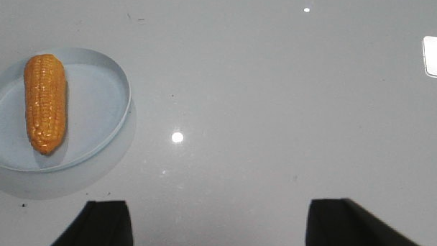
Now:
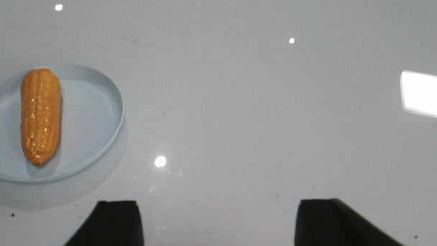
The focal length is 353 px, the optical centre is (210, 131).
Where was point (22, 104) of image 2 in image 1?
[26, 92]
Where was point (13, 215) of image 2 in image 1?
[24, 205]
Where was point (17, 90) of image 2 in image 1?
[21, 77]
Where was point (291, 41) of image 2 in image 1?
[306, 10]
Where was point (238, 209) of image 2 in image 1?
[253, 193]
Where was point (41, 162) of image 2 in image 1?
[48, 150]
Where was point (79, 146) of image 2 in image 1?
[87, 133]
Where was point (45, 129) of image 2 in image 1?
[50, 117]
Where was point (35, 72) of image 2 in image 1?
[37, 58]
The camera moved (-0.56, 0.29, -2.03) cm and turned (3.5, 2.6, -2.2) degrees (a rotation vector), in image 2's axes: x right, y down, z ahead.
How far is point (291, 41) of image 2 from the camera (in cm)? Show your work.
Same point in image 1: (306, 10)
Lens distortion: small
Without the rotation = (306, 10) rotated by (-3.5, -2.6, 2.2) degrees = (291, 38)
Parallax in y = 38 - 41 = -3 px, too small to triangulate
Depth by eye: about 57.4 cm
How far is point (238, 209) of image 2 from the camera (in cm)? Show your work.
Same point in image 1: (253, 193)
Lens distortion: small
Without the rotation = (253, 193) rotated by (-3.5, -2.6, 2.2) degrees = (234, 216)
Parallax in y = 216 - 209 = 7 px, too small to triangulate
Depth by eye: about 39.2 cm
